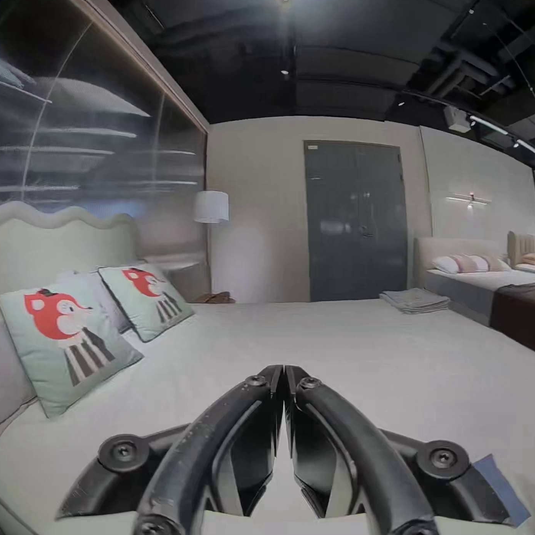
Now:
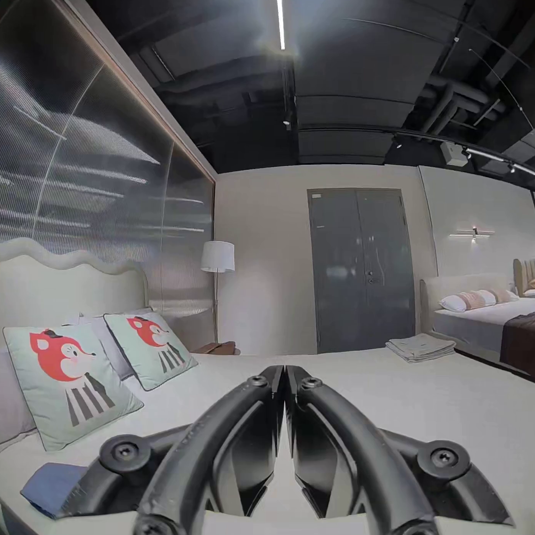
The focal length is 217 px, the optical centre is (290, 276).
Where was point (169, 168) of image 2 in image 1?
[159, 120]
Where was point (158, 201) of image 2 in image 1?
[148, 155]
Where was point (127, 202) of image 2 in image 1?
[116, 158]
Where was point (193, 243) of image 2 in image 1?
[185, 192]
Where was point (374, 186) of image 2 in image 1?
[373, 141]
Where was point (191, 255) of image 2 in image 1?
[183, 205]
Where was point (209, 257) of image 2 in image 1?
[202, 207]
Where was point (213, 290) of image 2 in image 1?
[206, 240]
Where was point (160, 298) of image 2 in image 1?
[153, 251]
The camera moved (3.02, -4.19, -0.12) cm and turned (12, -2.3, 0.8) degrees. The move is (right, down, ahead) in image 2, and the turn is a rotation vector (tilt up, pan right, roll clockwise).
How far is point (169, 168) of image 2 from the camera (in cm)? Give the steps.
Match in image 1: (159, 120)
Lens distortion: too large to triangulate
Depth: about 182.8 cm
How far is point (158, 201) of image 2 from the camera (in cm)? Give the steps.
Match in image 1: (148, 155)
Lens distortion: too large to triangulate
Depth: about 168.0 cm
